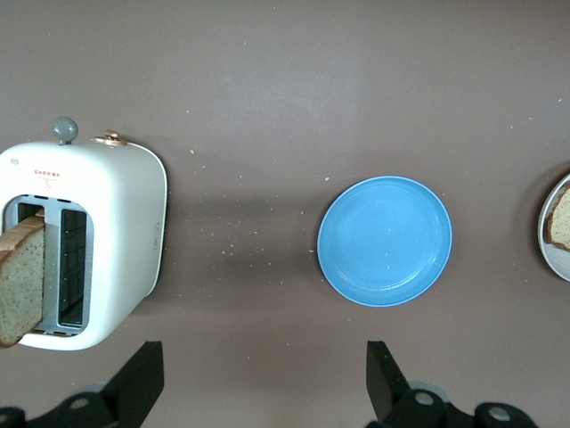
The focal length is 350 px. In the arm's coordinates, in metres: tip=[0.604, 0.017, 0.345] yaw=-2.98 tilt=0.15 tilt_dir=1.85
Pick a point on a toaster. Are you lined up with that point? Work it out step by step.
Toaster: pixel (100, 187)
Where the gripper would land: (276, 202)
Error right in the image ≈ -0.170 m
Error up in the image ≈ 0.051 m
Image right, in the arm's axes = (cos(yaw), sin(yaw)) = (cos(-2.98), sin(-2.98)) = (-0.987, -0.161)
Image up, in the arm's axes = (-sin(yaw), cos(yaw)) = (0.161, -0.987)
Move = error right × image right + error up × image up = -0.170 × (-0.987, -0.161) + 0.051 × (0.161, -0.987) = (0.176, -0.023) m
Goal = tip + move = (0.604, 0.017) + (0.176, -0.023) = (0.780, -0.006) m
Length of the move = √(0.176² + (-0.023)²) = 0.177 m
Lined up (within 0.02 m)? 0.177 ≥ 0.02, so no
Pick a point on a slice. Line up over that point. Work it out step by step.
Slice: pixel (22, 242)
Where the gripper would land: (276, 202)
Error right in the image ≈ -0.230 m
Error up in the image ≈ 0.007 m, after correcting for the viewing angle (in raw pixels, the point is below the landing spot)
Image right, in the arm's axes = (cos(yaw), sin(yaw)) = (cos(-2.98), sin(-2.98)) = (-0.987, -0.161)
Image up, in the arm's axes = (-sin(yaw), cos(yaw)) = (0.161, -0.987)
Move = error right × image right + error up × image up = -0.230 × (-0.987, -0.161) + 0.007 × (0.161, -0.987) = (0.228, 0.030) m
Goal = tip + move = (0.604, 0.017) + (0.228, 0.030) = (0.832, 0.047) m
Length of the move = √(0.228² + 0.030²) = 0.230 m
Already lined up (within 0.02 m)? 0.230 ≥ 0.02, so no
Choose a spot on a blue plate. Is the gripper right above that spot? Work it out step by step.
Blue plate: pixel (385, 234)
Where the gripper would land: (276, 202)
Error right in the image ≈ 0.163 m
Error up in the image ≈ -0.051 m
Image right, in the arm's axes = (cos(yaw), sin(yaw)) = (cos(-2.98), sin(-2.98)) = (-0.987, -0.161)
Image up, in the arm's axes = (-sin(yaw), cos(yaw)) = (0.161, -0.987)
Move = error right × image right + error up × image up = 0.163 × (-0.987, -0.161) + (-0.051) × (0.161, -0.987) = (-0.169, 0.024) m
Goal = tip + move = (0.604, 0.017) + (-0.169, 0.024) = (0.435, 0.041) m
Length of the move = √((-0.169)² + 0.024²) = 0.171 m
Lined up (within 0.02 m)? 0.171 ≥ 0.02, so no
